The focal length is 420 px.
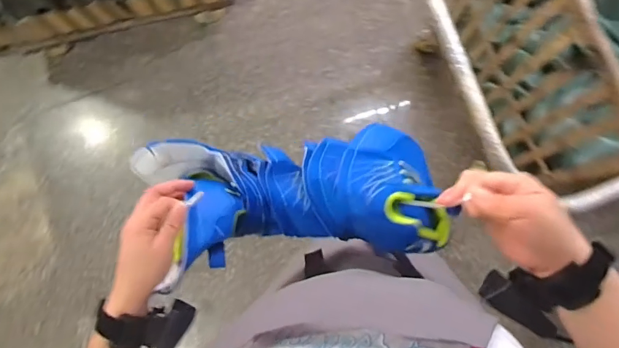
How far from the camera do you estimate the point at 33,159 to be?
1.47m

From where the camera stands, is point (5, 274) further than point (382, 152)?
Yes

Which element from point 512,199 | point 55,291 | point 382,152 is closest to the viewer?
point 512,199

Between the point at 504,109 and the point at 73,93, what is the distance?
1.44 m

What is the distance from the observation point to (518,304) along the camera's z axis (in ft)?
1.26

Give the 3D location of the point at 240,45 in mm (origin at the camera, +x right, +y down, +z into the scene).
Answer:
(-249, -467, 1512)

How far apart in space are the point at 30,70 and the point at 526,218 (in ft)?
5.80

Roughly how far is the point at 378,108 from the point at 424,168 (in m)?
1.00

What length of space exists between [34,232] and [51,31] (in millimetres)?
691

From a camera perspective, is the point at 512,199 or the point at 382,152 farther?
the point at 382,152

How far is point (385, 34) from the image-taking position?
1.58 metres

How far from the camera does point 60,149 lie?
1.49 meters

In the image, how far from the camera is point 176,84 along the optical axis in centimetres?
155.3

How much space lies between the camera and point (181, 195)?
0.50 m

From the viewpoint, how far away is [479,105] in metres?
0.64

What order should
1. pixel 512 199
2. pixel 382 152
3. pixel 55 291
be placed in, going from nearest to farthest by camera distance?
pixel 512 199 → pixel 382 152 → pixel 55 291

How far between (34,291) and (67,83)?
749 mm

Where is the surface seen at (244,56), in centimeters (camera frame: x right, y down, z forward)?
(-23.3, -42.6, 150.7)

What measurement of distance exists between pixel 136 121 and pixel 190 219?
1.23 metres

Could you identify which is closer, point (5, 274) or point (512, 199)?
point (512, 199)

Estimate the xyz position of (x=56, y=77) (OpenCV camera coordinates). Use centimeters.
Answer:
(-93.2, -35.5, 153.6)

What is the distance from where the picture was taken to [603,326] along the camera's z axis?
1.199 feet

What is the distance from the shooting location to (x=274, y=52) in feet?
4.86
